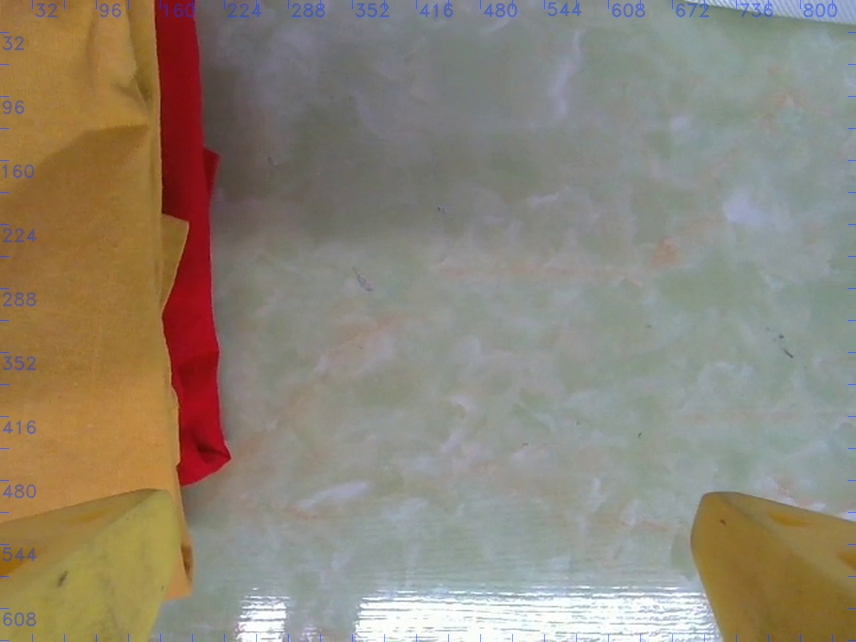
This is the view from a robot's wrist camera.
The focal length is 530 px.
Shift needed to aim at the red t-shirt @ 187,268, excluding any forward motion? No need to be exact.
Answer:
left: 8 cm, then up: 0 cm
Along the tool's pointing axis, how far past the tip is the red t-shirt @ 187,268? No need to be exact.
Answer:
9 cm
